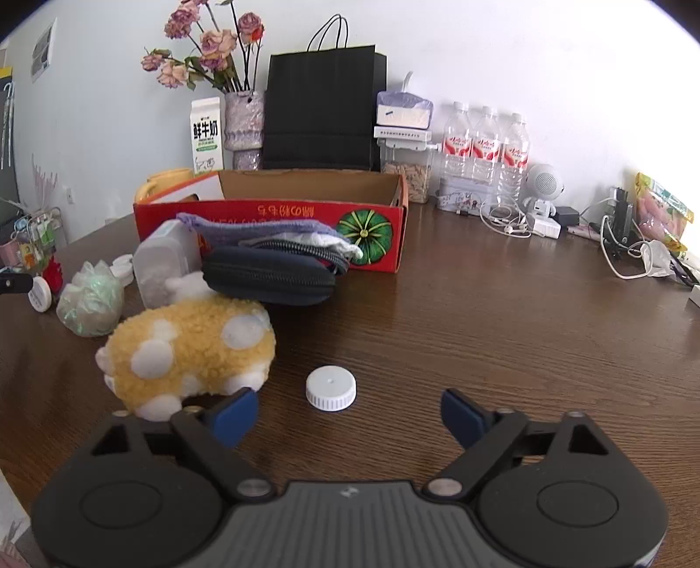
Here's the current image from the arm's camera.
Is the small white bottle cap at (331,387)'s width under 6 cm? Yes or no?
Yes
Pick the nearer of the stuffed toy and the small white bottle cap at (331,387).
The stuffed toy
